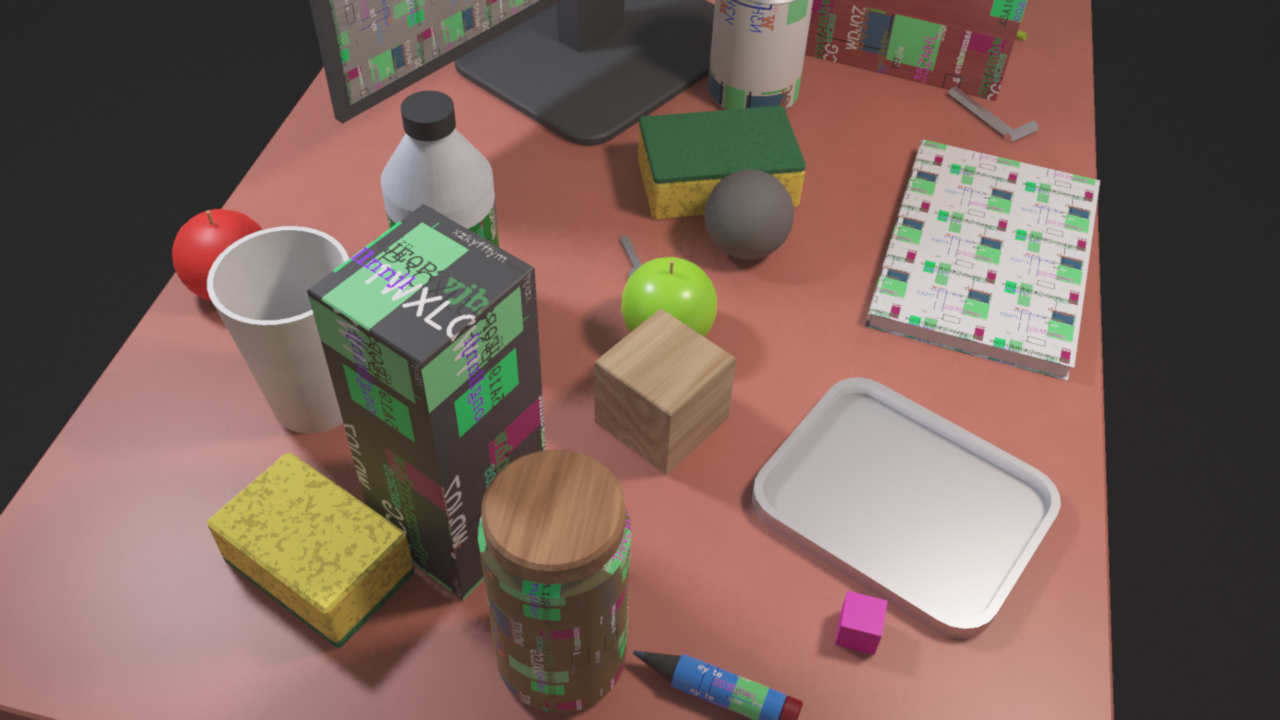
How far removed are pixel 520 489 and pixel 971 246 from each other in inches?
17.24

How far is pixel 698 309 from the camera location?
0.723 m

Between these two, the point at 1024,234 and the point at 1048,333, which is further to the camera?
the point at 1024,234

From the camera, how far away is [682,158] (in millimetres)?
826

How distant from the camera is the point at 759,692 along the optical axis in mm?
586

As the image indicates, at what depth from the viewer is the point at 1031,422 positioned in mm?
728

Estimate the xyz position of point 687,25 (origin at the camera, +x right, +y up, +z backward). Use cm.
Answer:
(4.1, 28.8, -99.0)

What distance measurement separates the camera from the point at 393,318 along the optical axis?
0.498 metres

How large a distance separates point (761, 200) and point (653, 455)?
0.198 meters

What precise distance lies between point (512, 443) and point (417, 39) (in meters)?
0.347

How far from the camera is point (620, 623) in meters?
0.556

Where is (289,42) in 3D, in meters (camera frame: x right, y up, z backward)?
(-0.762, 0.690, -2.501)

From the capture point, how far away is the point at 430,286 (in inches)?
20.14

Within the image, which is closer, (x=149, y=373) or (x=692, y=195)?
(x=149, y=373)

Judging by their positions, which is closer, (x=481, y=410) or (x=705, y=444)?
(x=481, y=410)

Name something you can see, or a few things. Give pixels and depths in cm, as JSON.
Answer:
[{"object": "jar", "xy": [557, 578], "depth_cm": 49.2}, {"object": "tray", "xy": [907, 505], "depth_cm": 68.1}]

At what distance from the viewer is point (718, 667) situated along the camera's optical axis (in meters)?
0.599

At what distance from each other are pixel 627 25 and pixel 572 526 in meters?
0.607
